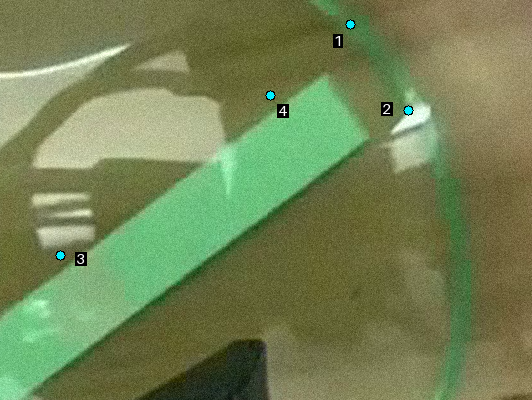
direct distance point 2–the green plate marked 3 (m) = 0.06
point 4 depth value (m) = 0.13
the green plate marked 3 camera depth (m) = 0.14
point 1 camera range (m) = 0.13
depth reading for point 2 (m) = 0.13
